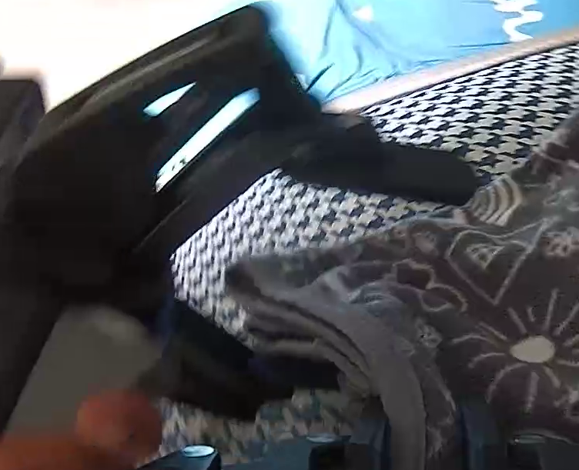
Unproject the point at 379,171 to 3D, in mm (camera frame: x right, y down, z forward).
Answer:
(23, -16, 145)

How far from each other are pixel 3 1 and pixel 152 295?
144.9 cm

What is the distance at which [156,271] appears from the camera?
0.145 metres

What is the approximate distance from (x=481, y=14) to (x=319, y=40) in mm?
187

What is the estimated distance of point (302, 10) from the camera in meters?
0.621

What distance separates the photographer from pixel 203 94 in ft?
0.404

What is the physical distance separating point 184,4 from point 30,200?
1.663 m

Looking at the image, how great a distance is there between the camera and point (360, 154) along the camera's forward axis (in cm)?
14.1

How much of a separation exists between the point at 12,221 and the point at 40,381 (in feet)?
0.126

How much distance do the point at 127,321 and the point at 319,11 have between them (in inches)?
21.50

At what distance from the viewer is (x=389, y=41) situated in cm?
57.3

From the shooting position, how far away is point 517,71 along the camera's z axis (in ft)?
1.504

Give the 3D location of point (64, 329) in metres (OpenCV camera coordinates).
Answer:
(-0.054, 0.021, 0.127)

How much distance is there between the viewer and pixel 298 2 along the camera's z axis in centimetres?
62.1

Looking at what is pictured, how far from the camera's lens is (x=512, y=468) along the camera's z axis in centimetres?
8.4

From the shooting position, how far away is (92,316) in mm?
133

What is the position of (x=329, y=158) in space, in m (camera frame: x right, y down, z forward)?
(0.010, -0.019, 0.141)
